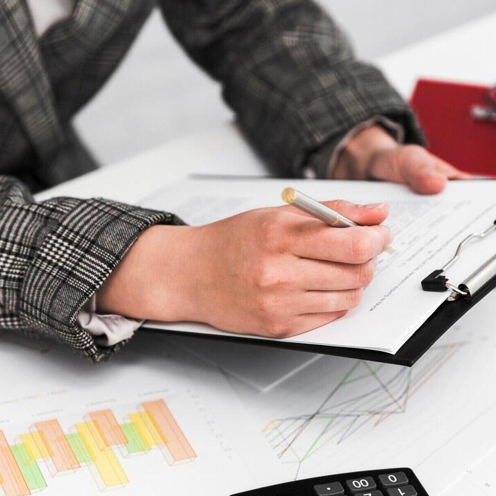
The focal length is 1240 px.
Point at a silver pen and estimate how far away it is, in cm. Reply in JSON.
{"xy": [318, 210], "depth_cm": 64.4}
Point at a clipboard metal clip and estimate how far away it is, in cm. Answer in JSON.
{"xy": [495, 260], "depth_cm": 68.4}
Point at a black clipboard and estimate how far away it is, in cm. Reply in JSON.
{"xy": [443, 310], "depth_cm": 66.6}
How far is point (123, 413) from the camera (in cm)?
69.6
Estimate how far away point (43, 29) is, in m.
0.89
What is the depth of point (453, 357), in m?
0.73
